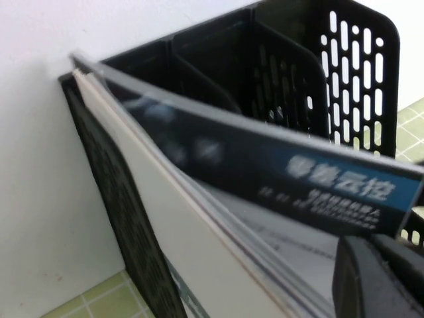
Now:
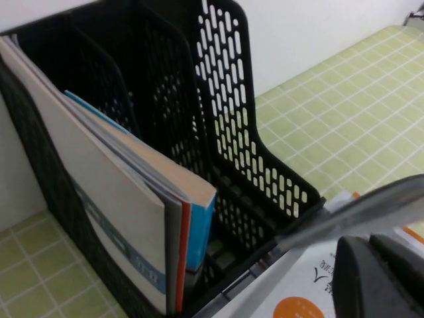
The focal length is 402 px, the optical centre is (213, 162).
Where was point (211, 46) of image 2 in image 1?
[334, 73]
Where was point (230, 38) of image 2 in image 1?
[367, 62]
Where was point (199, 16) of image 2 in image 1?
[322, 35]
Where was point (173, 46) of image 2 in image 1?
[298, 77]
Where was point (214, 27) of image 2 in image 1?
[344, 49]
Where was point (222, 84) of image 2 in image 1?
[345, 120]
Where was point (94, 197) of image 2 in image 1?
[205, 298]
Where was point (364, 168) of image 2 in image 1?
out of view
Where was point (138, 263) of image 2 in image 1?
out of view
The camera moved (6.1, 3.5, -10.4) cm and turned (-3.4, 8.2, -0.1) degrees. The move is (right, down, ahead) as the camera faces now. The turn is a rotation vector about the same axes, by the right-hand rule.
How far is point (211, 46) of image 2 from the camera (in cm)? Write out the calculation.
Same point in image 1: (334, 73)
Lens distortion: small
With the camera's turn undone = (334, 73) rotated by (3.4, -8.2, 0.1) degrees = (275, 51)
Shift in x = 275 - 211 = 64 px
Pixels from centre = 275 - 213 = 62 px
Depth = (focal length * move right - pixels from centre * move ahead) / shift = (402 * 6.1 - 62 * (-10.4)) / 64 = (2452.2 - (-644.8)) / 64 = 3097 / 64 = 48.4 cm
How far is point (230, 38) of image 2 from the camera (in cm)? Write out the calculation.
Same point in image 1: (367, 62)
Lens distortion: small
With the camera's turn undone = (367, 62) rotated by (3.4, -8.2, 0.1) degrees = (306, 41)
Shift in x = 306 - 230 = 76 px
Pixels from centre = 306 - 213 = 93 px
Depth = (focal length * move right - pixels from centre * move ahead) / shift = (402 * 6.1 - 93 * (-10.4)) / 76 = (2452.2 - (-967.2)) / 76 = 3419.4 / 76 = 45.0 cm
